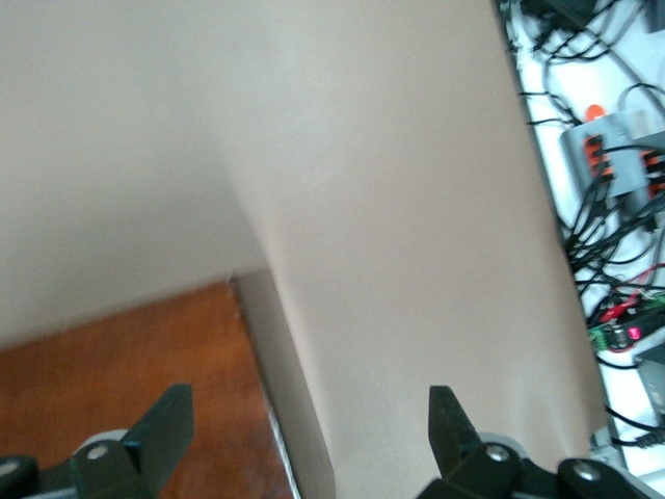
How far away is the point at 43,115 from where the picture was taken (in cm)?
46.4

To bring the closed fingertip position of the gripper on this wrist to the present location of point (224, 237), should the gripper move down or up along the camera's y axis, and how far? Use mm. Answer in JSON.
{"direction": "up", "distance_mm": 82}

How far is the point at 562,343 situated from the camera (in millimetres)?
491

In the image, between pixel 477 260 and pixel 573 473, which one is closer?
pixel 573 473

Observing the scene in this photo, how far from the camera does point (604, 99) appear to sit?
0.50 m

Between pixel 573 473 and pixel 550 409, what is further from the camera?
pixel 550 409

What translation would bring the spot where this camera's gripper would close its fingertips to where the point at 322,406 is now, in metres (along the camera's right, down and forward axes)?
(-0.005, 0.119, 0.311)

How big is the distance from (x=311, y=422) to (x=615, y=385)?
14.91 inches

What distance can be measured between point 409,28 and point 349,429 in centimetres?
48.8

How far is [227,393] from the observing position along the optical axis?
0.867 feet

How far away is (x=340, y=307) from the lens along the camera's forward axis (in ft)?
1.56

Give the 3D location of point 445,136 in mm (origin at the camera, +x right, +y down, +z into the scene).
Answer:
(132, -142, 486)

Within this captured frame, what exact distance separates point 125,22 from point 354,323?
44.6 cm

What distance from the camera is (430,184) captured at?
485 mm

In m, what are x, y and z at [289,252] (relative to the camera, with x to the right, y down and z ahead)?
(-0.055, -0.002, 0.475)

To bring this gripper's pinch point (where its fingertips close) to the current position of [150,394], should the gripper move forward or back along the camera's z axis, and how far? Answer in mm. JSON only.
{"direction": "forward", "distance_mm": 98}

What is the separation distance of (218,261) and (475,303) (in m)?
0.31

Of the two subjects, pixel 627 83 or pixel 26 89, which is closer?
pixel 26 89

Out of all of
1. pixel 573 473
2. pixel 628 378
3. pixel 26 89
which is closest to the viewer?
pixel 573 473

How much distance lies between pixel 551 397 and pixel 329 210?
1.162 ft

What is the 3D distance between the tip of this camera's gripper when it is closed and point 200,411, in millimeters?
133

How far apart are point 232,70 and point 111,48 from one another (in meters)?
0.14

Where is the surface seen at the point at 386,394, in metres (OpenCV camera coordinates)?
(0.060, 0.167, 0.479)

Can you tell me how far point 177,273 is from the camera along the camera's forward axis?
1.538 ft

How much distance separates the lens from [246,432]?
10.43 inches

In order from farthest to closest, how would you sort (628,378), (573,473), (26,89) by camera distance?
(628,378) > (26,89) > (573,473)

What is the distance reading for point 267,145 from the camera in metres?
0.47
